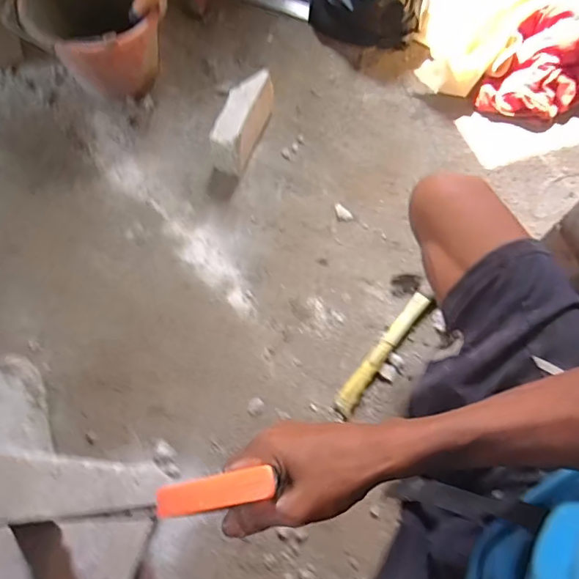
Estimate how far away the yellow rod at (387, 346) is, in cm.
75.0
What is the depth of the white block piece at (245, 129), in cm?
88.7
